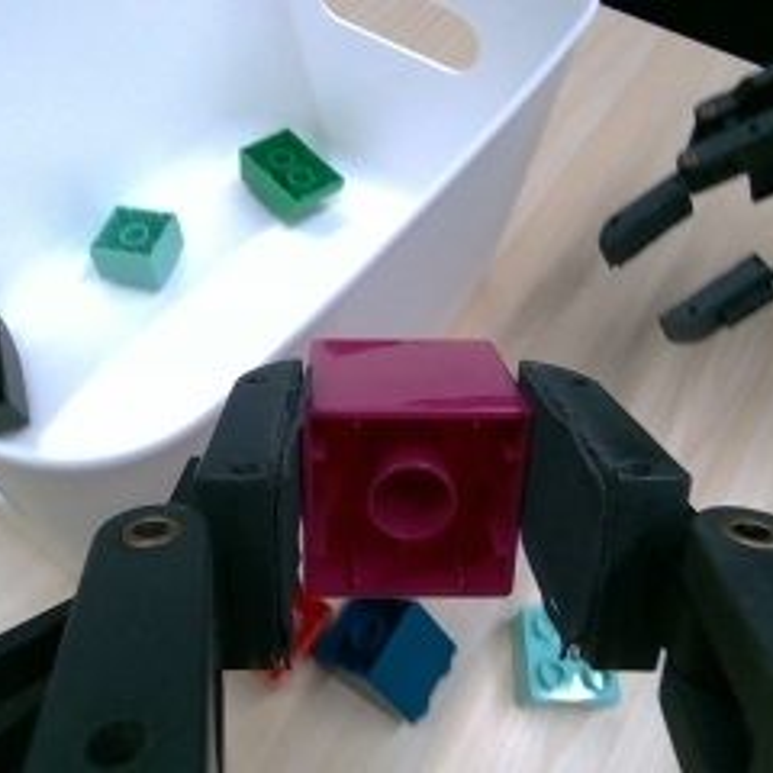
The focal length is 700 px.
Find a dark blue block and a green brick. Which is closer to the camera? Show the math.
Dark blue block: pixel (384, 648), depth ≈ 22.9 cm
Green brick: pixel (291, 178), depth ≈ 35.3 cm
Comparison: 22.9 < 35.3
Closer to the camera: dark blue block
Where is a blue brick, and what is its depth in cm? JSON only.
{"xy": [555, 681], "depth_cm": 23.8}
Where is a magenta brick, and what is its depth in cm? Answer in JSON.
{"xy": [417, 410], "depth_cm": 9.5}
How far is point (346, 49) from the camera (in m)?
0.332
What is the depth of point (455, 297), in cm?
29.7
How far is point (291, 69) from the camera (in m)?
0.354
